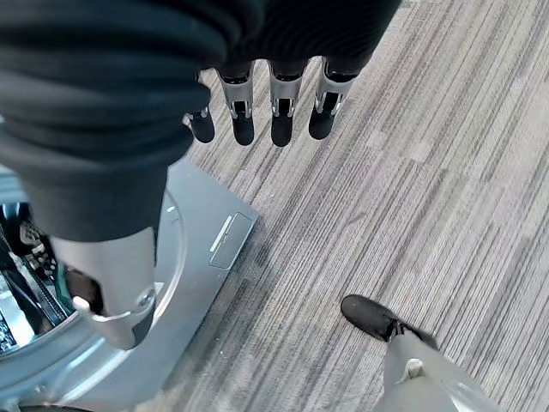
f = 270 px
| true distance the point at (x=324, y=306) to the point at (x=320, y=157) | 38 centimeters |
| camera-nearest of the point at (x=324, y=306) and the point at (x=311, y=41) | the point at (x=311, y=41) |
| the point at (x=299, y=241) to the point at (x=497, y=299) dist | 42 centimeters |
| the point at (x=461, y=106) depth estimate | 66 centimeters |
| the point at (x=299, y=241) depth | 67 centimeters |
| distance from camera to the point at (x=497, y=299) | 55 centimeters |
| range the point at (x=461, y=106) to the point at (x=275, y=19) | 79 centimeters |
